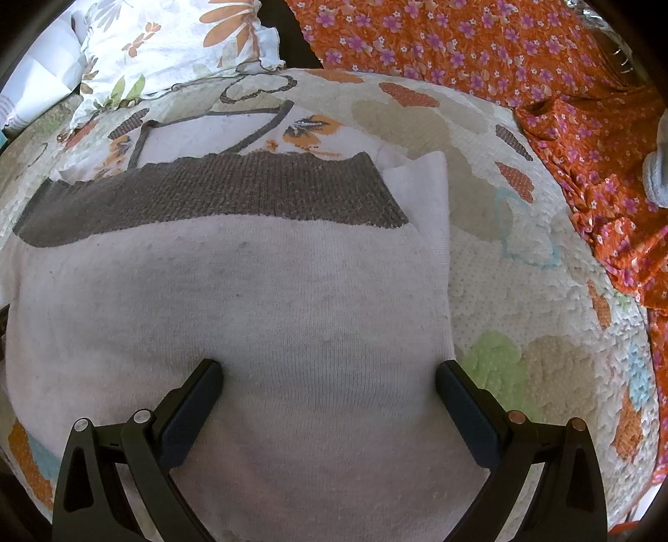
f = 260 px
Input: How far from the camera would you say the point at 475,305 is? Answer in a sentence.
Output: The estimated depth of the point at 475,305 from the camera is 0.144 m.
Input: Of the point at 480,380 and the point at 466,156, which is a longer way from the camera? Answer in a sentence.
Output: Checking the point at 480,380 against the point at 466,156, the farther from the camera turns out to be the point at 466,156.
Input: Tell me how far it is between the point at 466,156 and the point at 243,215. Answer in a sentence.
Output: A string stretched from the point at 466,156 to the point at 243,215 would measure 0.238 m.
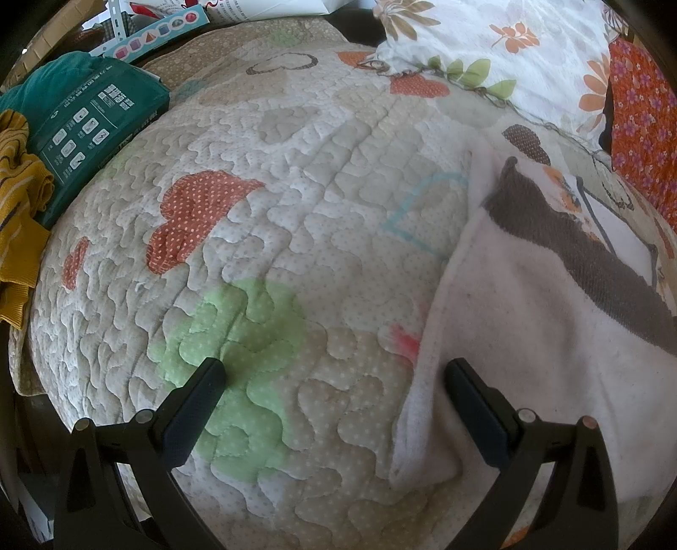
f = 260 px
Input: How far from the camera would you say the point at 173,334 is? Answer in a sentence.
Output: The estimated depth of the point at 173,334 from the camera is 0.119 m.
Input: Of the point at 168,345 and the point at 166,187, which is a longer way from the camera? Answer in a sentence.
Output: Checking the point at 168,345 against the point at 166,187, the farther from the camera turns out to be the point at 166,187.
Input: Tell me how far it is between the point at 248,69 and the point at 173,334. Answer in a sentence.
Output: A string stretched from the point at 248,69 to the point at 173,334 would measure 0.389 m.
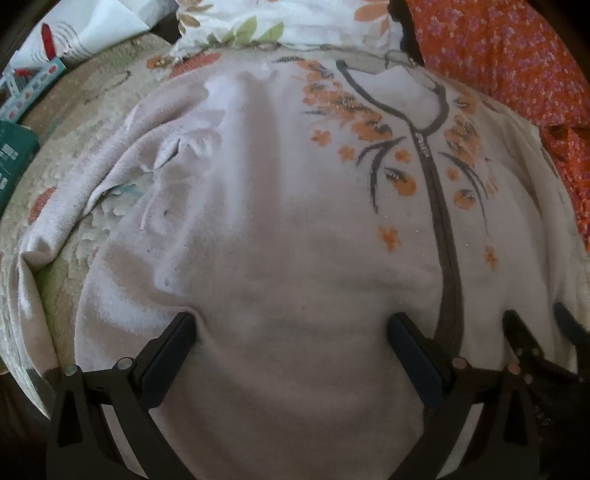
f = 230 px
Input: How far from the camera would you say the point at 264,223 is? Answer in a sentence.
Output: The estimated depth of the point at 264,223 from the camera is 0.129 m.
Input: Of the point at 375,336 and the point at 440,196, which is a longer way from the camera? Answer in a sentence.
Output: Checking the point at 375,336 against the point at 440,196, the farther from the camera turns out to be the point at 440,196.
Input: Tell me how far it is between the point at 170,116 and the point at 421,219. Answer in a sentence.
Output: A string stretched from the point at 170,116 to the point at 421,219 would measure 0.234 m.
